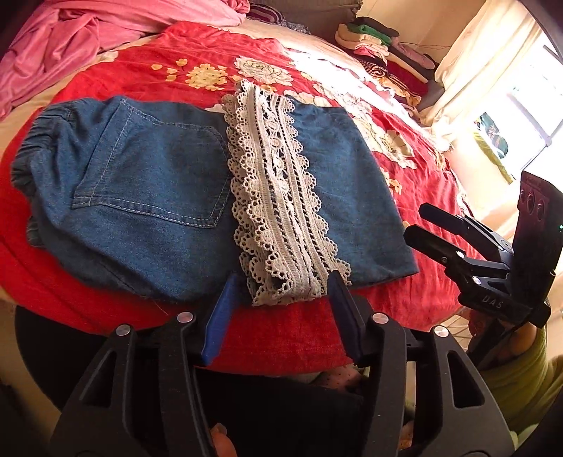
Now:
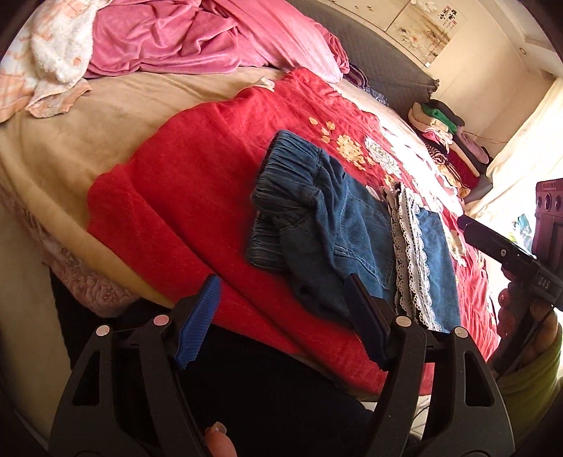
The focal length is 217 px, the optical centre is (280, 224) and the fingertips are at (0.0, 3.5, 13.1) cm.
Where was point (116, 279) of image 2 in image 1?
out of view
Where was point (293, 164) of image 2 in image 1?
[32, 139]
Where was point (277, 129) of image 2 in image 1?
[105, 95]
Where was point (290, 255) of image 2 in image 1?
[39, 228]
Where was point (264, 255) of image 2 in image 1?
[33, 235]
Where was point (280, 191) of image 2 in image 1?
[17, 173]
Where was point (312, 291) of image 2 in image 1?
[61, 261]
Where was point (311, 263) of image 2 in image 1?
[46, 231]
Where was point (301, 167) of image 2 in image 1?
[39, 136]
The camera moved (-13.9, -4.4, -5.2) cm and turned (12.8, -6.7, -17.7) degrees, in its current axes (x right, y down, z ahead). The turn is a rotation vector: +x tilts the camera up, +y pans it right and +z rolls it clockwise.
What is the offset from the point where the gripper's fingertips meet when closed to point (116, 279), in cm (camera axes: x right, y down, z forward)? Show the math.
Match in image 1: out of view, so can't triangulate
Depth ≈ 11.3 cm
Right of the camera ≈ -11.2 cm
Down from the camera ≈ 3.8 cm
Offset = (right, down, depth) - fingertips = (-11.2, 3.8, 11.3) - (0.0, 3.5, 13.1) = (-11.2, 0.3, -1.8) cm
Between the fingers? no
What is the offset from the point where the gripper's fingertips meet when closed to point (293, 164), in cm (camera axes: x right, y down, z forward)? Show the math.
Match in image 1: (32, 139)
Lens distortion: too large to triangulate
Depth ≈ 14.4 cm
Right of the camera = (x - centre x) · depth / focal length = (293 - 280) · 14.4 / 217 = 0.9 cm
Down from the camera = (y - centre y) · depth / focal length = (164 - 224) · 14.4 / 217 = -4.0 cm
Offset = (right, down, depth) - fingertips = (0.9, -4.0, 14.4) - (0.0, 3.5, 13.1) = (0.9, -7.5, 1.3) cm
Between the fingers? no
